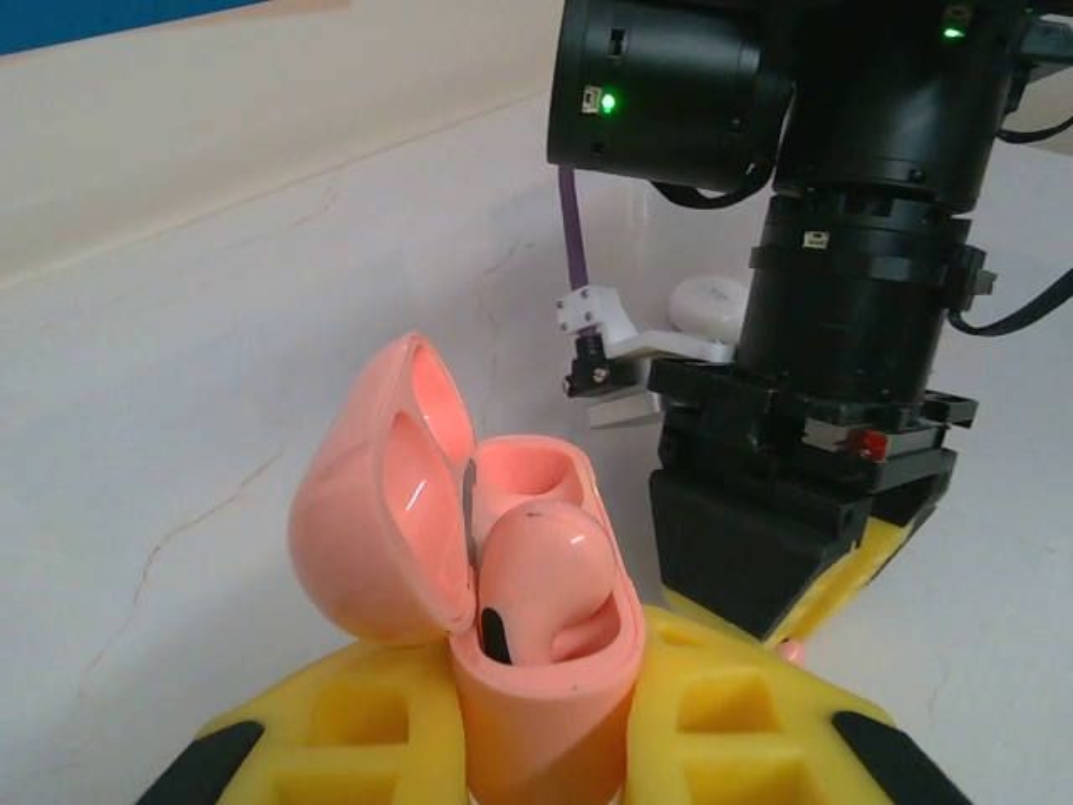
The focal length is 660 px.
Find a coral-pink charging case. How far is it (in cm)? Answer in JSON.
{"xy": [378, 520], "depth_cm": 6.5}
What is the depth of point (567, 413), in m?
0.34
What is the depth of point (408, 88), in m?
0.64
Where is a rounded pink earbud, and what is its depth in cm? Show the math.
Location: (549, 569)
Edge pixels: (478, 582), (612, 582)
Span in the image = 612 − 478 = 134 px
Actual span ≈ 1.5 cm
Depth = focal length × actual span / span in the image = 660 × 1.5 / 134 = 7.4 cm
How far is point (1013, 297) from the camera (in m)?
0.40
